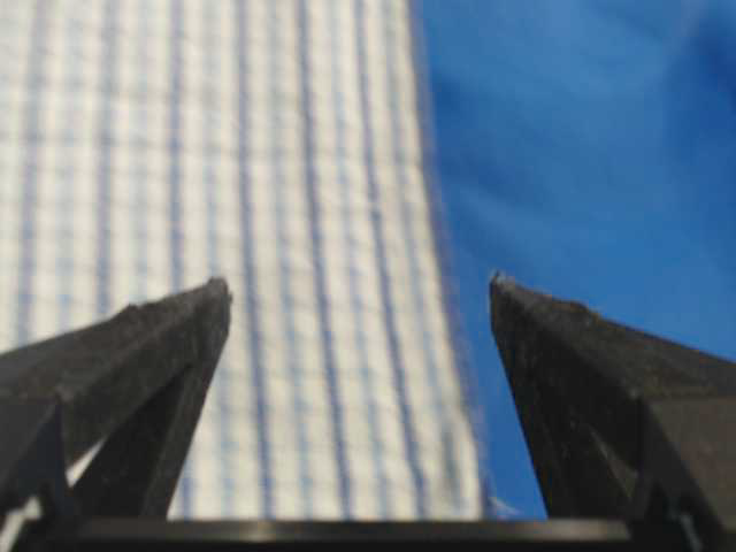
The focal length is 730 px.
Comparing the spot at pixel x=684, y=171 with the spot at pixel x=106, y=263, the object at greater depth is the spot at pixel x=684, y=171.
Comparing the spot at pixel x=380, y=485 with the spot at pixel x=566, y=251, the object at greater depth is the spot at pixel x=566, y=251.
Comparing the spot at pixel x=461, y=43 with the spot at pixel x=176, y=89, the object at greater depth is the spot at pixel x=461, y=43.
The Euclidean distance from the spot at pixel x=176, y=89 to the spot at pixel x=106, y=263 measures 80 mm.
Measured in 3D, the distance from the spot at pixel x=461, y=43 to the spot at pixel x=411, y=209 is 96 mm.
